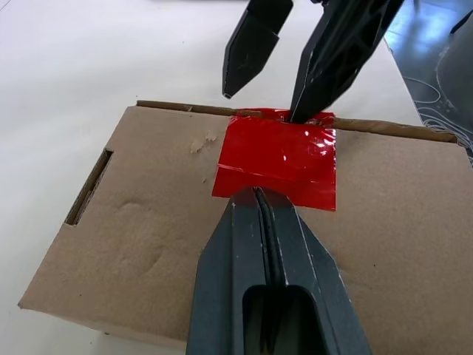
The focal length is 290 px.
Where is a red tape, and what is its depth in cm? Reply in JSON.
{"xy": [280, 159], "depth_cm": 11.6}
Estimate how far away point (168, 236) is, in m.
0.10
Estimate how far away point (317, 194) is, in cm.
10.6
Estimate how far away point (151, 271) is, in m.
0.09
